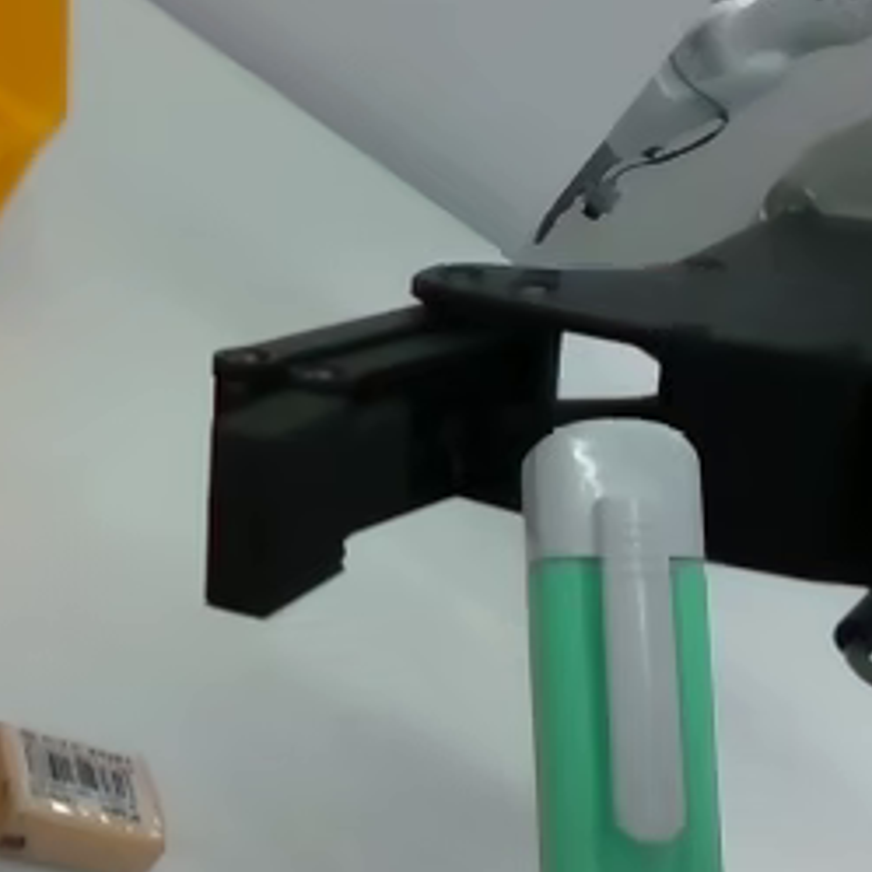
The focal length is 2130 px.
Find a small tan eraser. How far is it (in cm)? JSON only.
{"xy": [68, 803], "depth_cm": 37.0}
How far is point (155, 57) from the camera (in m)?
0.71
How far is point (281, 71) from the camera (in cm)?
77.6
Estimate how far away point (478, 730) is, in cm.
49.1
